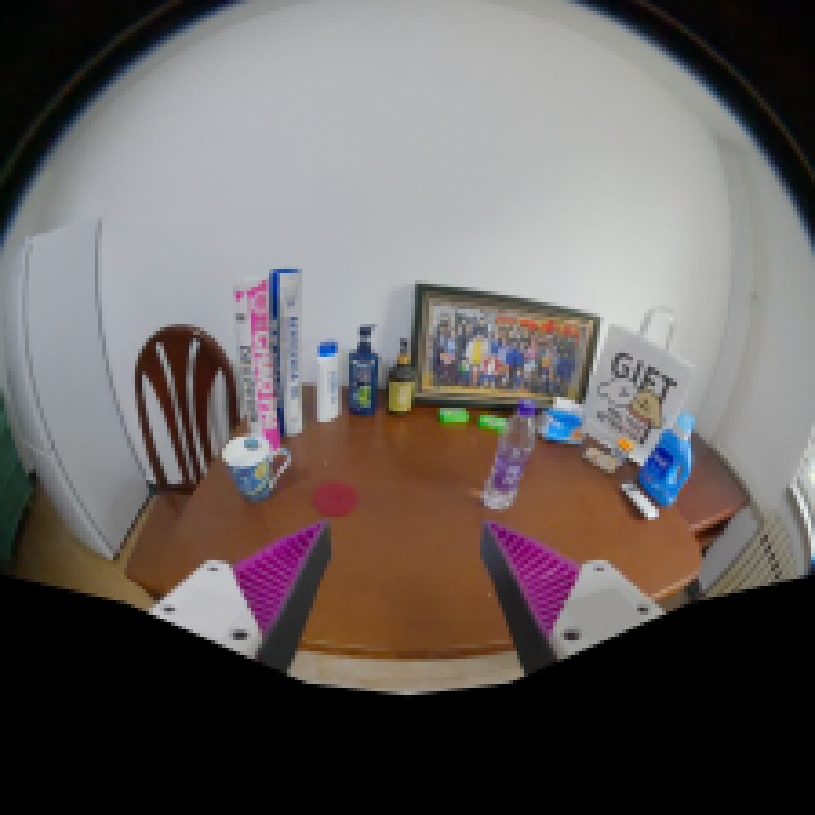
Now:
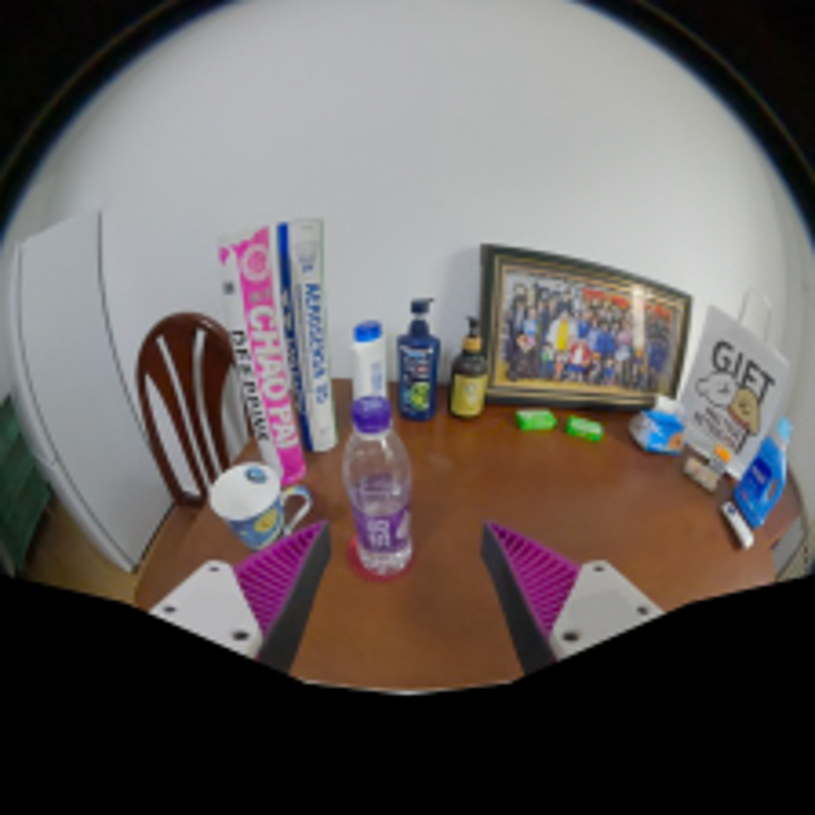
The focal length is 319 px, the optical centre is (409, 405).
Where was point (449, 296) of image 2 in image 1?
[388, 322]
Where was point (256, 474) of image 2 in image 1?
[251, 443]
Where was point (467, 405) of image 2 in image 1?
[399, 404]
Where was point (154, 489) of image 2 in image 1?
[133, 483]
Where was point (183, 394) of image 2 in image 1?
[176, 394]
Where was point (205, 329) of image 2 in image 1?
[199, 339]
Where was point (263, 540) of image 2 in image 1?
[256, 485]
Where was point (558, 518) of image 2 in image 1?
[462, 481]
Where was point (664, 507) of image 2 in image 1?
[557, 481]
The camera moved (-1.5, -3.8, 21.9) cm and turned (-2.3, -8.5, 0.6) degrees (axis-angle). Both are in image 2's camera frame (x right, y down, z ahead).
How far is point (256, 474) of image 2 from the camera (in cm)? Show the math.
In image 1: (251, 443)
Lens distortion: too large to triangulate
Depth ≈ 37.1 cm
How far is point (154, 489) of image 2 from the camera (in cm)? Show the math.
In image 1: (133, 483)
Lens distortion: too large to triangulate
Depth ≈ 110.0 cm
